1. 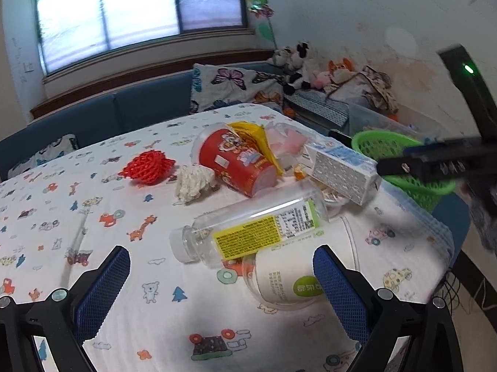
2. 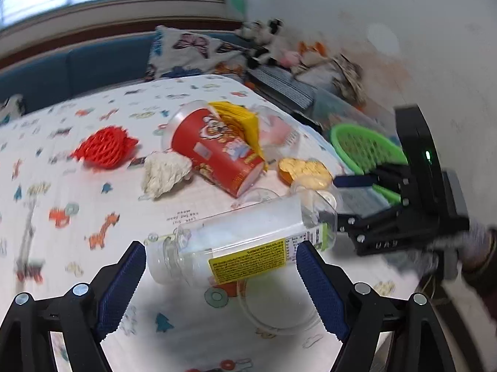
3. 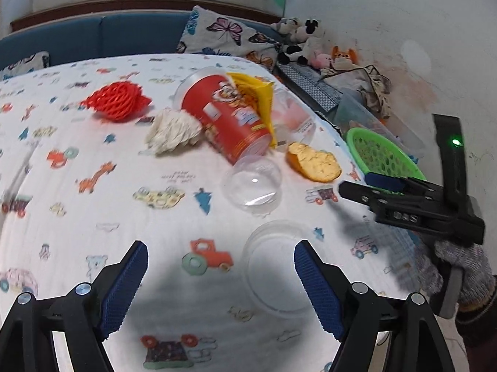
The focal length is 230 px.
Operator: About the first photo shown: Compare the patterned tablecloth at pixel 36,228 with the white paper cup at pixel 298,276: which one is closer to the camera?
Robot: white paper cup
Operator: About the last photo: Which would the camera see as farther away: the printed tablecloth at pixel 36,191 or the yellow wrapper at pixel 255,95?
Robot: yellow wrapper
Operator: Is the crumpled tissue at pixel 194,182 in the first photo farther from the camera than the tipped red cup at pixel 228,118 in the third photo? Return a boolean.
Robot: True
